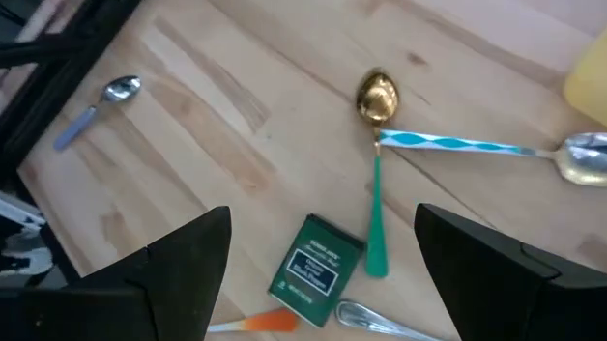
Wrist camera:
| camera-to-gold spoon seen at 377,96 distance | 0.304 m |
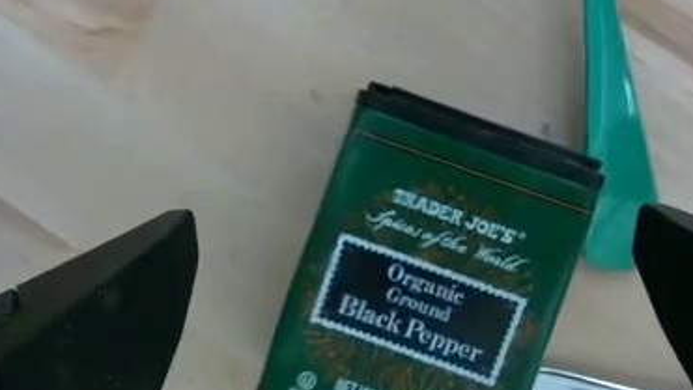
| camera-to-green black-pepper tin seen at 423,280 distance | 0.135 m |
